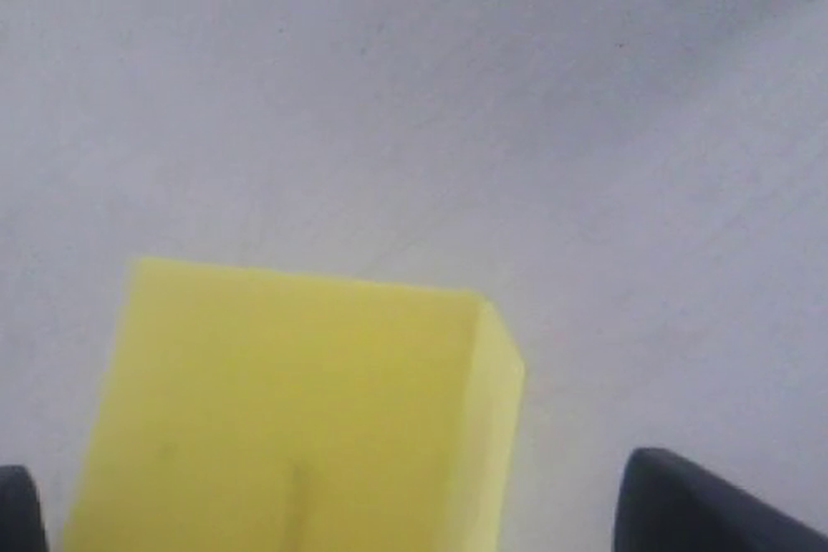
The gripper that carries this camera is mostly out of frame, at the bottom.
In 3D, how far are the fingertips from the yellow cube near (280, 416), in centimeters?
Distance is 2.1 centimeters.
